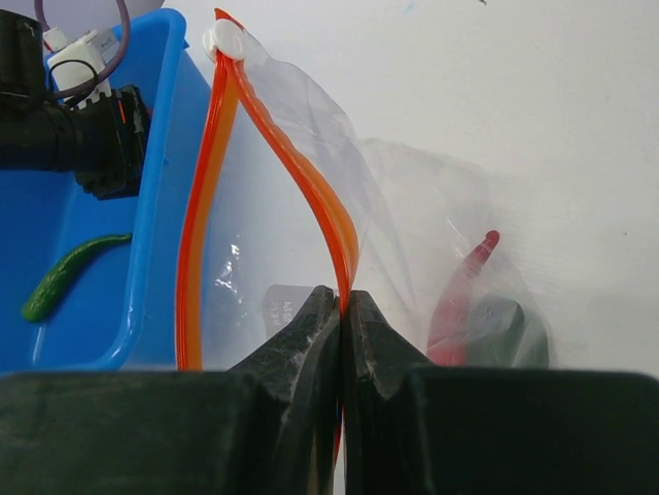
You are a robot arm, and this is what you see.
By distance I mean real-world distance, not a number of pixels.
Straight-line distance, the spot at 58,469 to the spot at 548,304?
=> Looks like 36.9 cm.
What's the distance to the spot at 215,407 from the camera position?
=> The spot at 215,407 sits about 3.8 cm away.
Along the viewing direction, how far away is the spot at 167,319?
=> Close to 39.2 cm.
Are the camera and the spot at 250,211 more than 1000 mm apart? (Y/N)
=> N
